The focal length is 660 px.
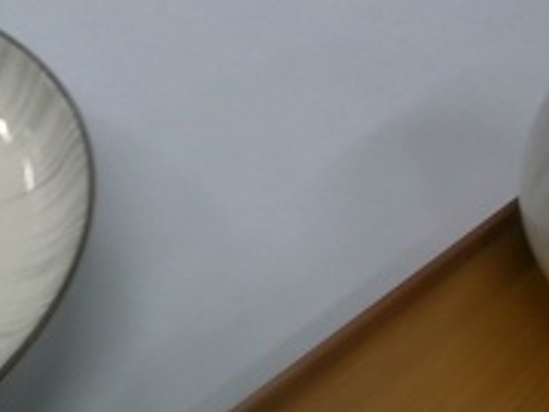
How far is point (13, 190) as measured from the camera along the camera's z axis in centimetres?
20.3

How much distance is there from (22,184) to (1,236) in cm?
1.9

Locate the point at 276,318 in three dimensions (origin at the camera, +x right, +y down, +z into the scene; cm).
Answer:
(0.0, 3.4, 19.8)

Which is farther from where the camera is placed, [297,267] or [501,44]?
[501,44]

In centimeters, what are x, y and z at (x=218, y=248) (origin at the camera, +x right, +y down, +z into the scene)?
(-1.8, 1.4, 21.1)

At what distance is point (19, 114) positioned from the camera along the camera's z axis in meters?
0.207

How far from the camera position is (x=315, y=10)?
1.016 ft

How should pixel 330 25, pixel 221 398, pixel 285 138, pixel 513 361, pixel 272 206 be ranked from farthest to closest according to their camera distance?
pixel 330 25 → pixel 285 138 → pixel 272 206 → pixel 513 361 → pixel 221 398

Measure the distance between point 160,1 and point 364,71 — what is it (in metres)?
0.093

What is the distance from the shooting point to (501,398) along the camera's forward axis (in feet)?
0.620

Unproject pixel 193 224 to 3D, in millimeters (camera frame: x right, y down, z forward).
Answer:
(-27, 6, 215)

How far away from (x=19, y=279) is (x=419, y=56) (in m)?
0.201

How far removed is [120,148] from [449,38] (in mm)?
169

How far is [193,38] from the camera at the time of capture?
10.97 inches

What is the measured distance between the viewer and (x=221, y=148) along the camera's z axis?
240 mm

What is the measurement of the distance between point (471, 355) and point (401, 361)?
0.023 m

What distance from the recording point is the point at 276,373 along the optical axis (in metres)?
0.186

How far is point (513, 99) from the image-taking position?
0.294 meters

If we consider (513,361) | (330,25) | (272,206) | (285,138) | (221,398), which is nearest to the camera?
(221,398)

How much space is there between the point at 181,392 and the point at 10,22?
0.169m

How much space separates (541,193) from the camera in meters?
0.187

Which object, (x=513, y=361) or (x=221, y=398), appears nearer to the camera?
(x=221, y=398)

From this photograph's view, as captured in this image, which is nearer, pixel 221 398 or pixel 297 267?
pixel 221 398
